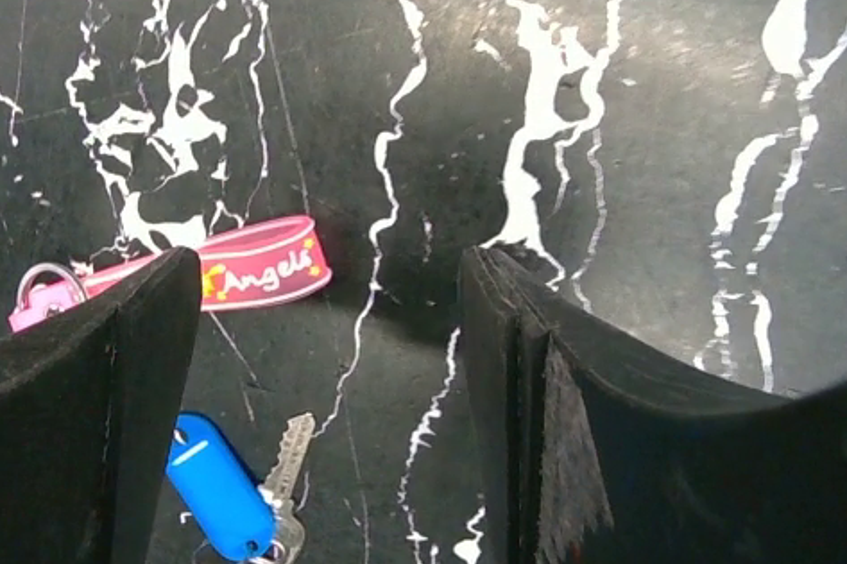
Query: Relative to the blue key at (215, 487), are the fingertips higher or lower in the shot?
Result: Higher.
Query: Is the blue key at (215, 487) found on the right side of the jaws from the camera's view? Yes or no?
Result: No.
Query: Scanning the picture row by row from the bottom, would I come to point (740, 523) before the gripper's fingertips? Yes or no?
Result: Yes.
